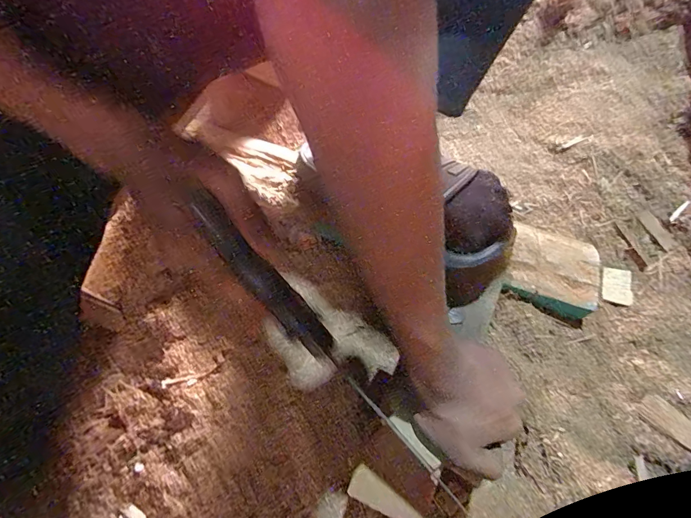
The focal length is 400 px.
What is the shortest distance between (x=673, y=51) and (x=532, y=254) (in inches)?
16.59

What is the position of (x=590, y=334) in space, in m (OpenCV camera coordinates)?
(0.268, 0.082, 0.419)

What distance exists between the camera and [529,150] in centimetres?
53.4

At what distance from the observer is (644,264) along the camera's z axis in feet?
1.464

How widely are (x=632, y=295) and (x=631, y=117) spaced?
25.7cm

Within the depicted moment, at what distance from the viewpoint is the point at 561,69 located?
22.43 inches

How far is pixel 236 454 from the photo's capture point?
16.92 inches

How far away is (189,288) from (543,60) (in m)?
0.588

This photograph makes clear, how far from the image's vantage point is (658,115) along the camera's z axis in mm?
516

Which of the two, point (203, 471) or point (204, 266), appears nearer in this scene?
point (203, 471)

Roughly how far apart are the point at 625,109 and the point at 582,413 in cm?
41.5

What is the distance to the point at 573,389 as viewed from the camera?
1.281 ft

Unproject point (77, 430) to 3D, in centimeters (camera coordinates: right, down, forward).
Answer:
(-26.8, 17.3, 43.6)

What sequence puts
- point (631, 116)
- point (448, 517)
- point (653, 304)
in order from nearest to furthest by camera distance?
point (448, 517) → point (653, 304) → point (631, 116)

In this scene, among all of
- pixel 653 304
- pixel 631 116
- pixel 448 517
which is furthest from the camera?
pixel 631 116

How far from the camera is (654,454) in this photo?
0.366m

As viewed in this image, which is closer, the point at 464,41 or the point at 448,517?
the point at 448,517

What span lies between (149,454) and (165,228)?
9.54 inches

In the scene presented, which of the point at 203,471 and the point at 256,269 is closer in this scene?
the point at 203,471

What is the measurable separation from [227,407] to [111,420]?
0.384 feet

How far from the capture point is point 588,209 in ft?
1.546

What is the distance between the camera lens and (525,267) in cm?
42.0

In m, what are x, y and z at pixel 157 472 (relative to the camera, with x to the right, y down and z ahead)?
(-0.188, 0.216, 0.428)
